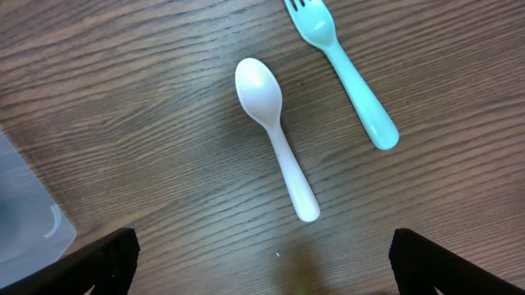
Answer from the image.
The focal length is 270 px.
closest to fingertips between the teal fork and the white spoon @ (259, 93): The white spoon.
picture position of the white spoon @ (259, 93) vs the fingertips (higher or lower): Higher.
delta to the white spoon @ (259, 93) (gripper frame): 0.1 cm left, 2.3 cm up, 12.9 cm forward.
